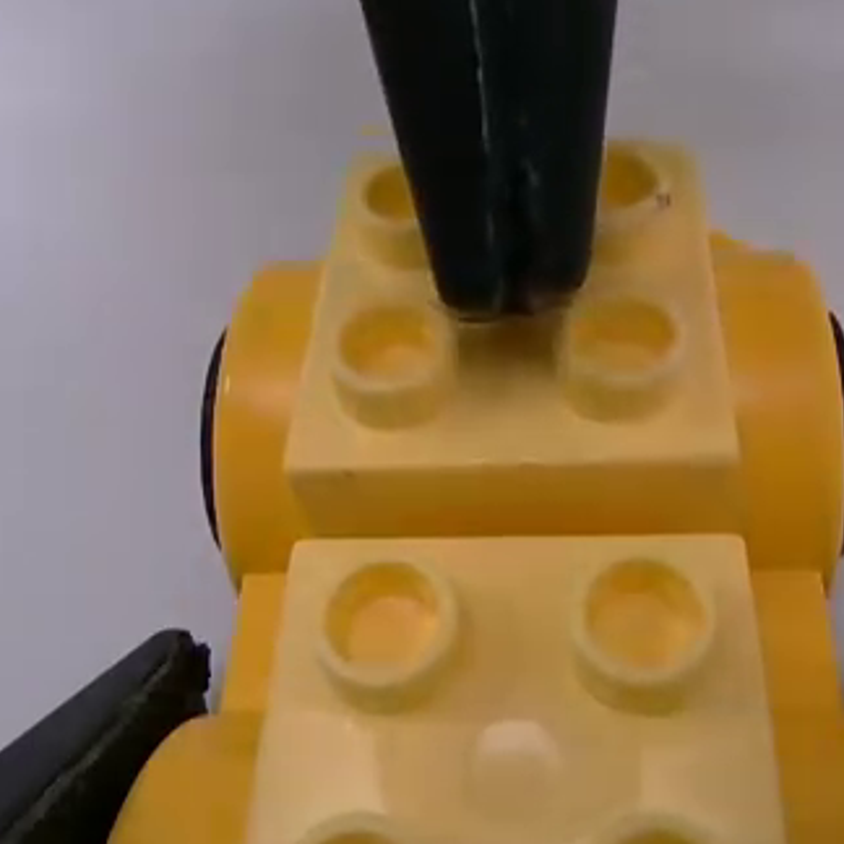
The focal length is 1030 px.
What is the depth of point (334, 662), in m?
0.06
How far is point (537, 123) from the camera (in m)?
0.06
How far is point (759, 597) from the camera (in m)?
0.08
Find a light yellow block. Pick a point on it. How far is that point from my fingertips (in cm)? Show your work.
Where the fingertips would meet: pixel (534, 688), depth ≈ 9.5 cm
Light yellow block: pixel (519, 730), depth ≈ 6.3 cm
Forward = object depth - fingertip depth = 6.3 - 9.5 = -3.2 cm
Right of the fingertips ≈ -0.1 cm
Down from the fingertips ≈ -0.9 cm
Total distance = √(forward² + right² + down²) = √((-3.2)² + (-0.1)² + (-0.9)²) = 3.3 cm
